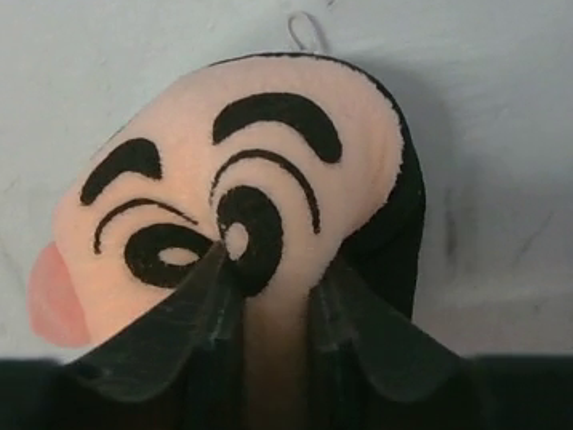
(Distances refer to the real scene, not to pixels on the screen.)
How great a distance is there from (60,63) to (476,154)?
150mm

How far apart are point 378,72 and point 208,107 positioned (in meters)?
0.070

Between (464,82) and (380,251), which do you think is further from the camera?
(464,82)

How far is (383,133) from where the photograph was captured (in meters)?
0.147

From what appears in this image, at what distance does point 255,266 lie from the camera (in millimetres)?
117

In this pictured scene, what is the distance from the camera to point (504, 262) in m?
0.188

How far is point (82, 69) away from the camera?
224mm

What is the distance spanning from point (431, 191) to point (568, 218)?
39mm

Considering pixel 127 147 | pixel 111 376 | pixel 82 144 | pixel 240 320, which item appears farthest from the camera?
pixel 82 144

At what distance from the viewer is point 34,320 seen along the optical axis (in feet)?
0.810

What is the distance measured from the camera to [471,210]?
0.618 feet

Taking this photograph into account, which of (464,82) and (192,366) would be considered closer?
(192,366)

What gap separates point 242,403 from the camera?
0.357 feet

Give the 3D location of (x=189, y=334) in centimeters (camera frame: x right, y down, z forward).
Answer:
(-1.4, 1.7, 8.9)

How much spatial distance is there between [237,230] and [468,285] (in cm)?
9.8

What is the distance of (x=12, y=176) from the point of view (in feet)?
0.790

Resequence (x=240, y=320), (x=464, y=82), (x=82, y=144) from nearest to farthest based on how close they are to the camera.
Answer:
1. (x=240, y=320)
2. (x=464, y=82)
3. (x=82, y=144)

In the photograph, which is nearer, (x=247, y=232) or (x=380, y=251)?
(x=247, y=232)

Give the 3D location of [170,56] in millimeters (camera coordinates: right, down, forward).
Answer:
(-40, -54, 212)

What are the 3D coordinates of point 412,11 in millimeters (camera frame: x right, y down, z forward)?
(38, -61, 185)

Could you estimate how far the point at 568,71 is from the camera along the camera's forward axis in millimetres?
174

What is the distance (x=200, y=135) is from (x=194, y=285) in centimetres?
4.1
